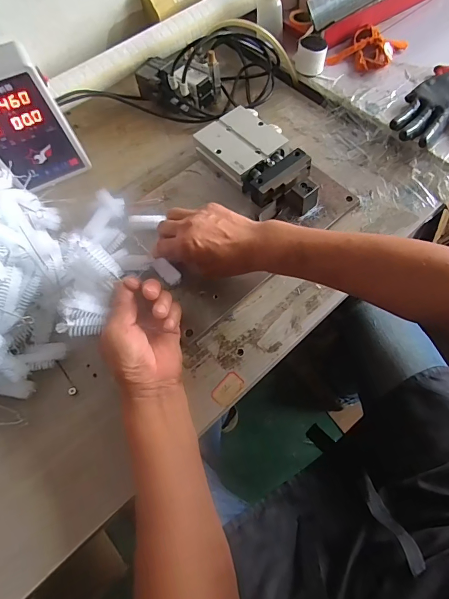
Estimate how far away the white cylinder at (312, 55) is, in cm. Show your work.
Endpoints: (311, 34), (310, 77)
True size: about 7.6 cm
Size in the image = sqrt((311 - 310)^2 + (77 - 34)^2) = 43 px
Focal length: about 380 px
Depth = focal length * true size / size in the image = 380 * 7.6 / 43 = 67.2 cm
